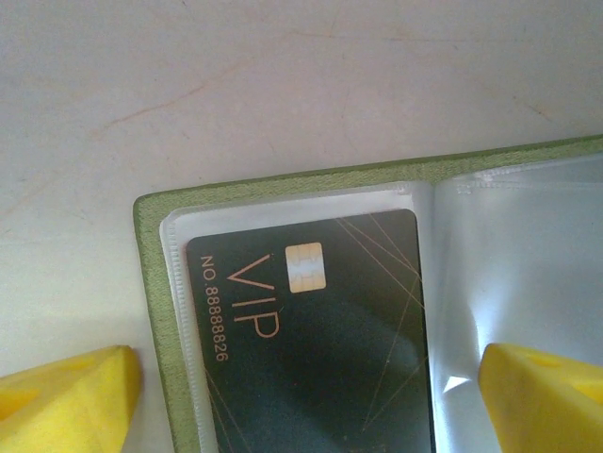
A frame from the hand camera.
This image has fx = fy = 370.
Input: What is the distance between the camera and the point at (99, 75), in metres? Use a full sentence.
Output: Measured from the camera, the point at (99, 75) is 0.089 metres away.
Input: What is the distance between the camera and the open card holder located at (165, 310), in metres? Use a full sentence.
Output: Measured from the camera, the open card holder located at (165, 310) is 0.094 metres away.
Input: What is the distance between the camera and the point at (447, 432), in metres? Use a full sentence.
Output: Measured from the camera, the point at (447, 432) is 0.097 metres away.
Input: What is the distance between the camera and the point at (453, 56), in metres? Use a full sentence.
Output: Measured from the camera, the point at (453, 56) is 0.098 metres away.
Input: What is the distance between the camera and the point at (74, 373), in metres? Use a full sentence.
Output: Measured from the camera, the point at (74, 373) is 0.076 metres away.
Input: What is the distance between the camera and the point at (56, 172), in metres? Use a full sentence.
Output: Measured from the camera, the point at (56, 172) is 0.089 metres away.
